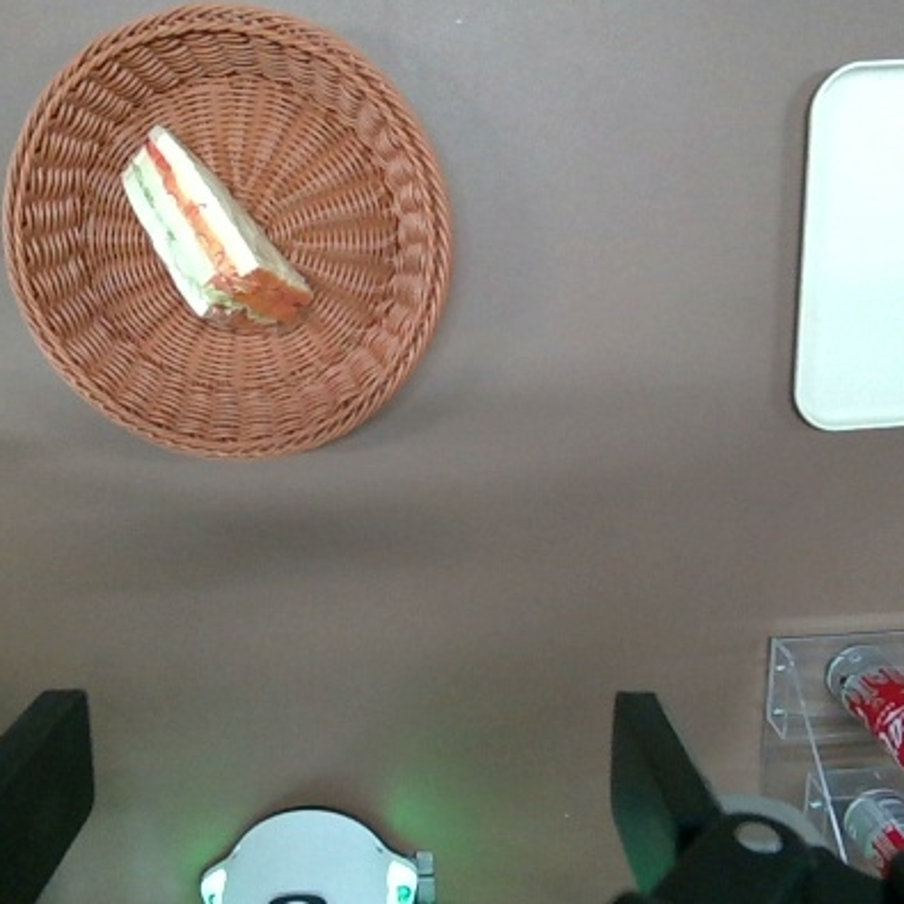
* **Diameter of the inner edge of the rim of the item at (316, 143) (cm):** 27 centimetres
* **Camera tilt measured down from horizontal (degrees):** 72°
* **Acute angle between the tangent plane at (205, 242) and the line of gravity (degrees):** 48°
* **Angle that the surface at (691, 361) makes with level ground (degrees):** 0°
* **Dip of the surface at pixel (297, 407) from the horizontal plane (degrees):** 50°
